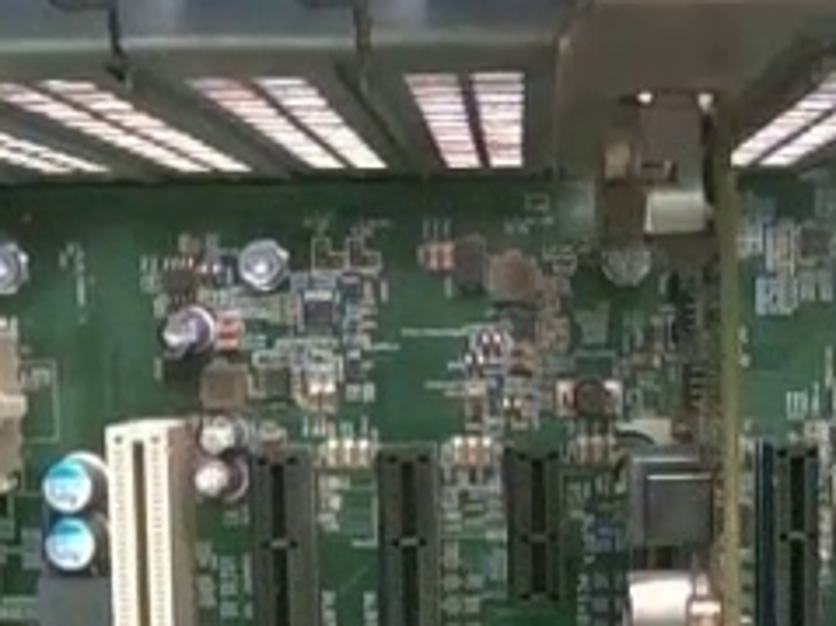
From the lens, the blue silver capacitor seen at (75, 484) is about 217 millimetres away.
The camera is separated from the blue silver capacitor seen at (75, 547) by 218 millimetres.
